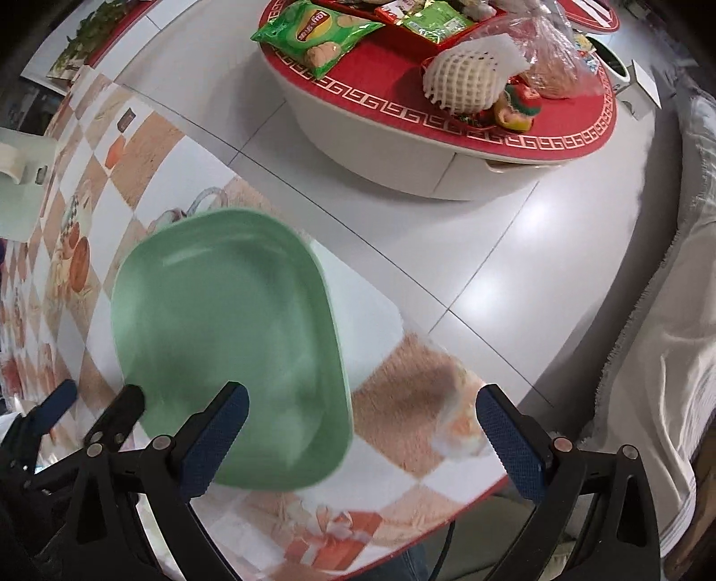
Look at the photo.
Say how far the point at (494, 108) is from the point at (591, 322). Use metres. Tell me briefly.
Somewhere around 0.710 m.

Is the distance from the camera to the point at (417, 178) smaller than the distance from the camera to the point at (385, 411)?
no

Give the 3D distance separating the point at (417, 178) and the point at (205, 267). Use metres. Tell me briefly.
Close to 0.414 m.

How far does the camera sit from the point at (591, 322), in metres? Tell me briefly.
Estimated at 0.609 m.

